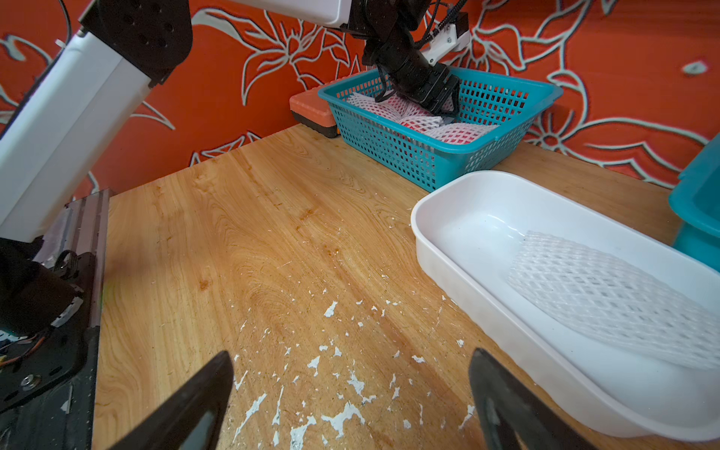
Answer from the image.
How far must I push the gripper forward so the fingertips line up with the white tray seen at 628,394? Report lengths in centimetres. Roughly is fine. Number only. 6
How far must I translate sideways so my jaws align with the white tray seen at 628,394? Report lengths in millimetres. right by 227
